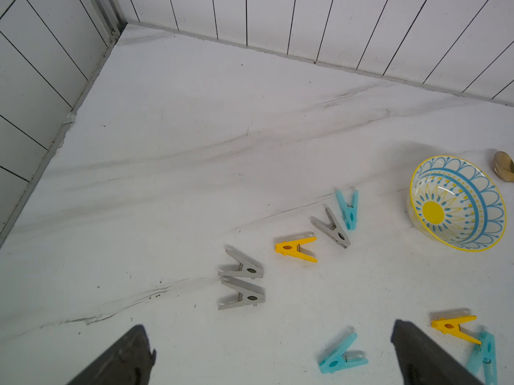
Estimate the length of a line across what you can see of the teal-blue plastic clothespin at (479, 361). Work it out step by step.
Physical size ≈ 3.3 cm
Edges: (468, 362), (496, 360)
Size in pixels = √((496 − 468)² + (362 − 360)²) = 28 px
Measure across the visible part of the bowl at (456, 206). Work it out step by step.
Physical size ≈ 10.6 cm
Edges: (442, 242), (474, 165)
Size in pixels = √((474 − 442)² + (242 − 165)²) = 83 px
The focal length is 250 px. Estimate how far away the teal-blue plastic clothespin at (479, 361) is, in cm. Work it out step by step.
Distance from the camera = focal length × physical size ÷ size in pixels = 250 × 3.3 ÷ 28 = 29.5 cm
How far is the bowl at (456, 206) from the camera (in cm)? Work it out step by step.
Distance from the camera = focal length × physical size ÷ size in pixels = 250 × 10.6 ÷ 83 = 31.9 cm
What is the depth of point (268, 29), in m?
0.442
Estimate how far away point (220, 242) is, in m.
0.325
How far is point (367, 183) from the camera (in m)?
0.372
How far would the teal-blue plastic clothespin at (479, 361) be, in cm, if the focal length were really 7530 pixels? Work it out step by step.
Distance from the camera = focal length × physical size ÷ size in pixels = 7530 × 3.3 ÷ 28 = 887.5 cm
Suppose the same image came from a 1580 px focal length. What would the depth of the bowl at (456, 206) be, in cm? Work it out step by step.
Distance from the camera = focal length × physical size ÷ size in pixels = 1580 × 10.6 ÷ 83 = 201.8 cm
